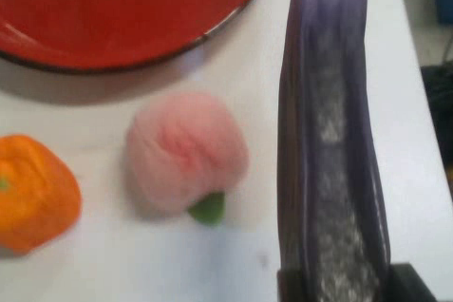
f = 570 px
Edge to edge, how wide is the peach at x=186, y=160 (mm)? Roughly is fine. Approx. 67 mm.
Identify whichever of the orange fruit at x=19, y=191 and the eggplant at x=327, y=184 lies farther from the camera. The orange fruit.
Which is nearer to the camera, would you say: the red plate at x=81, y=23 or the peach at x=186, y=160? The peach.
